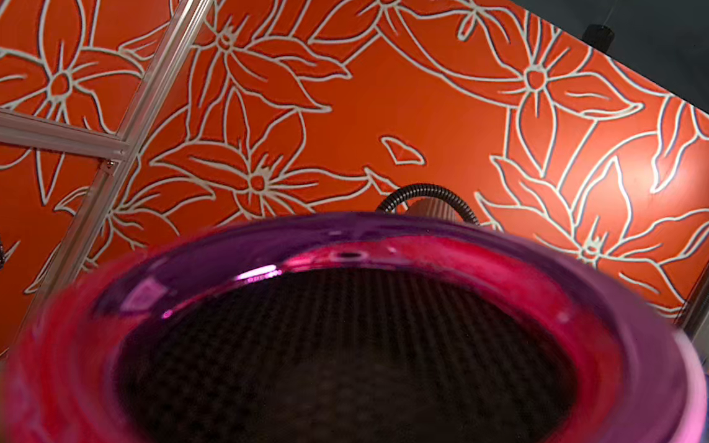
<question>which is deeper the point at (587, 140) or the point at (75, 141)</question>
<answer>The point at (587, 140)</answer>
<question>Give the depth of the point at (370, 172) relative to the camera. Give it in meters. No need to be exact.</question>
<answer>0.75 metres</answer>
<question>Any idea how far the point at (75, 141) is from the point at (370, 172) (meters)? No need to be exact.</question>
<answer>0.46 metres</answer>
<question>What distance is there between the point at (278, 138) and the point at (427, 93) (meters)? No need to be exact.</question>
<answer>0.28 metres</answer>
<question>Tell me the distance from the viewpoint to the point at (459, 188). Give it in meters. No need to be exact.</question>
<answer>0.75 metres</answer>
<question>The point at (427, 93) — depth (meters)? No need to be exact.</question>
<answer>0.74 metres</answer>
